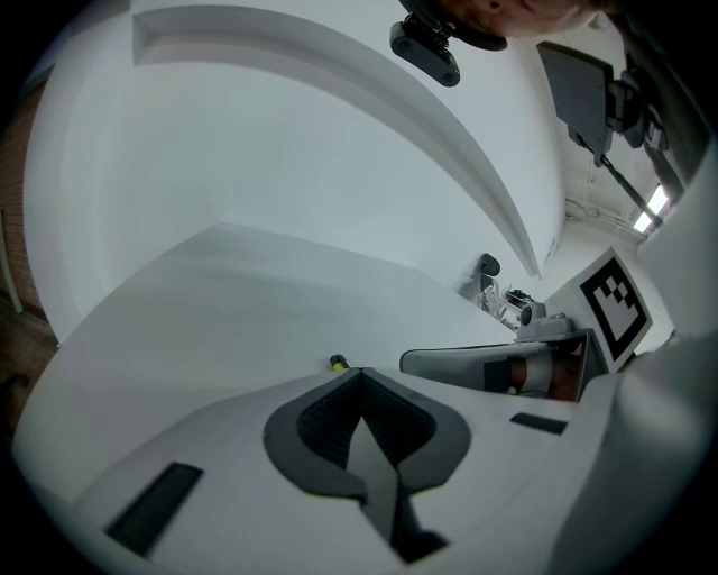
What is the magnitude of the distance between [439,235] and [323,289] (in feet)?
2.831

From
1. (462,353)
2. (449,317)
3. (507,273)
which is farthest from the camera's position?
(507,273)

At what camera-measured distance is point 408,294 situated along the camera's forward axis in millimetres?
500

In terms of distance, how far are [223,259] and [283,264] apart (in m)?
0.128

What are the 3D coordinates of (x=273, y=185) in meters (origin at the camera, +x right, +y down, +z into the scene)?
(-0.302, -0.358, 0.509)

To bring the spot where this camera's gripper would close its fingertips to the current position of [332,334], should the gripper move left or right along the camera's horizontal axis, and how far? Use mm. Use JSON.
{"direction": "left", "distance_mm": 45}

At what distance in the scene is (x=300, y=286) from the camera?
310mm

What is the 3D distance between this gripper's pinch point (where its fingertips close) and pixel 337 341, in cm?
12.0

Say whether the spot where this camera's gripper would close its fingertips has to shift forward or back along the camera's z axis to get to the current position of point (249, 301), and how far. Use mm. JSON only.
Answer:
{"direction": "forward", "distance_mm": 109}

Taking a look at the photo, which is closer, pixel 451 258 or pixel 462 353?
pixel 462 353

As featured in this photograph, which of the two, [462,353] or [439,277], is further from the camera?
[439,277]

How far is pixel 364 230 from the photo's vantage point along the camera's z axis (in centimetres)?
73.4

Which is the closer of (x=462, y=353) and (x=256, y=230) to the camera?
(x=462, y=353)

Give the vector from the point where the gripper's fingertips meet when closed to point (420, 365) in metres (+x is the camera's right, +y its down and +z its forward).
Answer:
(0.039, 0.007, 0.009)

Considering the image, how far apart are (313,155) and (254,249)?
1.377 feet

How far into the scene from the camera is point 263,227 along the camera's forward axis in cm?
56.1

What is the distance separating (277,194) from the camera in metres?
0.530

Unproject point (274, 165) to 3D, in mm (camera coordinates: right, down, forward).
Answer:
(-293, -422, 478)

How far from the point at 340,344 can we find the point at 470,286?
1.513 meters

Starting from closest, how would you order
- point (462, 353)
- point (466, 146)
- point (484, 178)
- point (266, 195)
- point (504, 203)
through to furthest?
point (462, 353), point (266, 195), point (466, 146), point (484, 178), point (504, 203)

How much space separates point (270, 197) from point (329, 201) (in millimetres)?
220

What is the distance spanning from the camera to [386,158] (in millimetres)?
617

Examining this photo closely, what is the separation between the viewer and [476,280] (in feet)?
4.274

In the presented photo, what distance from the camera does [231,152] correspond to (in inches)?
15.48

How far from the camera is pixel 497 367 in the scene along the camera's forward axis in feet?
0.271

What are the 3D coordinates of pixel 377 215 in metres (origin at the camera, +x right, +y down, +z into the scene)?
(0.084, -0.324, 0.723)

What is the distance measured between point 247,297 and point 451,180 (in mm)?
1076
